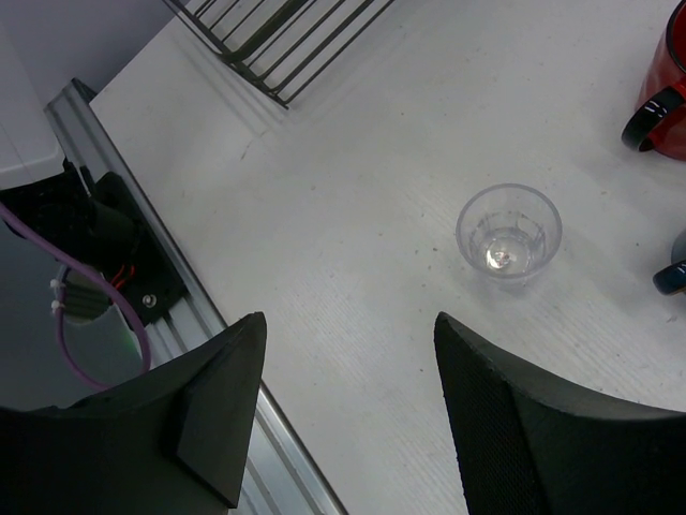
For a person standing where the camera is and facing the same way, which hand, left or right, is nearer to the red mug at (668, 113)?
a: left
b: right
b

To group a napkin with the red mug at (668, 113), which side of the photo, right or left, should it be placed on?
a: left
b: right
b

